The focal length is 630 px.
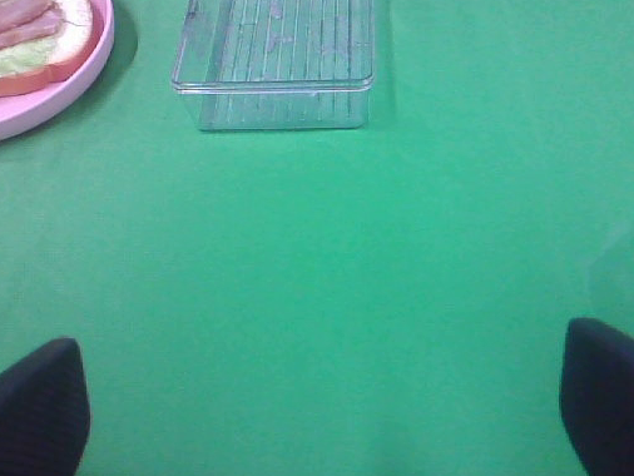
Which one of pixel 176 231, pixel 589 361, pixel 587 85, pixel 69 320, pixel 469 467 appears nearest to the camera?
pixel 589 361

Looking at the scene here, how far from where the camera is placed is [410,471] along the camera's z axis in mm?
313

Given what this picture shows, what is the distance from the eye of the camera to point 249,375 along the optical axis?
34.4 cm

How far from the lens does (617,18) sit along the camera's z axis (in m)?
0.476

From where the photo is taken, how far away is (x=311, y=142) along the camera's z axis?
429mm

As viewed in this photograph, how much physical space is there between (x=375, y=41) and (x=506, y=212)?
0.178 meters

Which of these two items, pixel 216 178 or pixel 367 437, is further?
pixel 216 178

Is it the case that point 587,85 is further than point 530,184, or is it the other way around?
point 587,85

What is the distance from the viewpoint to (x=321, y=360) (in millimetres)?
346

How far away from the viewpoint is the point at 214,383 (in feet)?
1.123

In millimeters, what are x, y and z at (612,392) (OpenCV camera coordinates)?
(48, 25, 104)

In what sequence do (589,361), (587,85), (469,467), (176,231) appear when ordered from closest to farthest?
(589,361) → (469,467) → (176,231) → (587,85)

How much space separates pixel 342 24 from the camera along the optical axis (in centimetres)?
48.9

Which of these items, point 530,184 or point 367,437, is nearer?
point 367,437

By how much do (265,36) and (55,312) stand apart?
0.258 metres

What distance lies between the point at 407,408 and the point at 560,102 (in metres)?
0.244

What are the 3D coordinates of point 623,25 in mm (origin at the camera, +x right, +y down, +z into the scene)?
(231, -160, 471)

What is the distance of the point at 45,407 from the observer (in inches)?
4.09

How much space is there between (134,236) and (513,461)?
251mm

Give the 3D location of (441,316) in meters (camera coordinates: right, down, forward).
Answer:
(0.070, 0.044, 0.355)

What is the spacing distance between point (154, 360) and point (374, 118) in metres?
0.217

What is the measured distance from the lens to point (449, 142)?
1.383 ft

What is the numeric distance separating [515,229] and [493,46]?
0.164 metres
